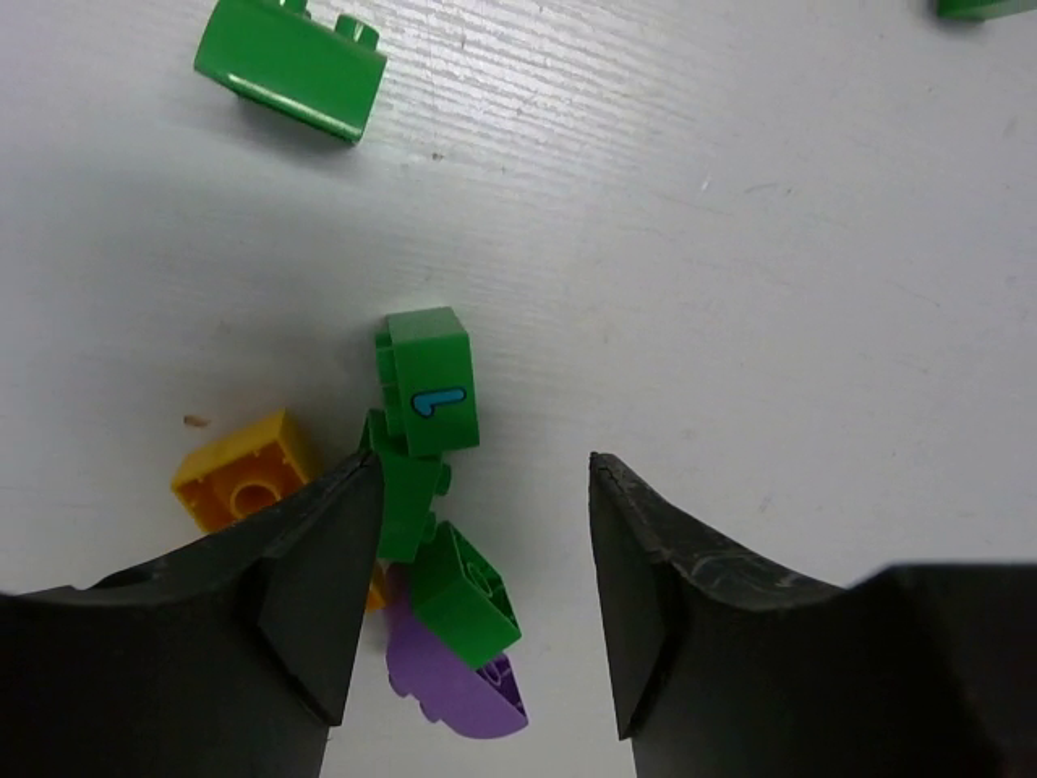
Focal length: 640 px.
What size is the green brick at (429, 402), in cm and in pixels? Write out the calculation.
Real span ~ 3.9 cm
Edge pixels: (418, 312), (436, 452)
Apparent span = sqrt((436 - 418)**2 + (452 - 312)**2) = 141 px
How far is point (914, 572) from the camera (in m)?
0.034
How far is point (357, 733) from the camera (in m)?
0.235
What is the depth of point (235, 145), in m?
0.161
